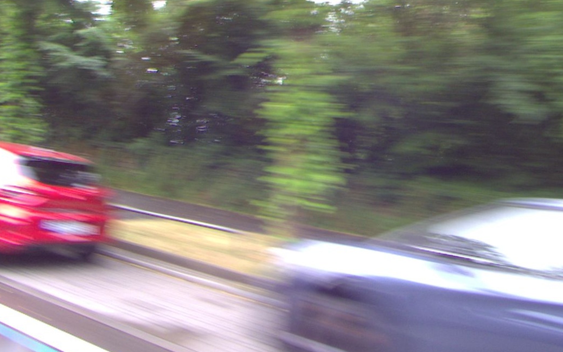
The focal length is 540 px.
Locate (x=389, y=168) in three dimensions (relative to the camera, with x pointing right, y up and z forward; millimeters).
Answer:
(2674, 163, 12997)

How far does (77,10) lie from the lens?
14.0 metres

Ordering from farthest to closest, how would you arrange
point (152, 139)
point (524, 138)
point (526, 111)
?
point (152, 139) → point (524, 138) → point (526, 111)

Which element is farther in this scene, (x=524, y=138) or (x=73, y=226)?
(x=524, y=138)

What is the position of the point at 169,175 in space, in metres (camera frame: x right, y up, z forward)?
(-3.44, 0.02, 16.95)

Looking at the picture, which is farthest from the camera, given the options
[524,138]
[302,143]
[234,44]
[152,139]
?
[152,139]

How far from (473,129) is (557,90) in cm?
219

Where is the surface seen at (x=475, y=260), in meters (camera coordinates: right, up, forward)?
(1.10, -0.46, 2.96)

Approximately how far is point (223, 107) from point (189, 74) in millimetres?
2231

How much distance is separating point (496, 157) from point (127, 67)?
12192mm

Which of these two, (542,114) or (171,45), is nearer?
(542,114)

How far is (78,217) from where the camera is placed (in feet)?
22.3

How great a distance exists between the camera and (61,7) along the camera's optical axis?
12.8 metres

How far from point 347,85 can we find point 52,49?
440 inches

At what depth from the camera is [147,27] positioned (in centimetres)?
1679

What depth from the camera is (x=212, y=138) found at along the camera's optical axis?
56.9 ft

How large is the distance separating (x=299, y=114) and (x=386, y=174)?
641 centimetres

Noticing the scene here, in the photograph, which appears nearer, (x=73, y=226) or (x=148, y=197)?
(x=73, y=226)

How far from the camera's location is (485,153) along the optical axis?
1288cm

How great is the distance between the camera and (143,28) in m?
16.8

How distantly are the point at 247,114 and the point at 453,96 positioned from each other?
5.83m

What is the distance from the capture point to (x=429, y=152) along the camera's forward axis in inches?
572

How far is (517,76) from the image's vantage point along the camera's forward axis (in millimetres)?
10770
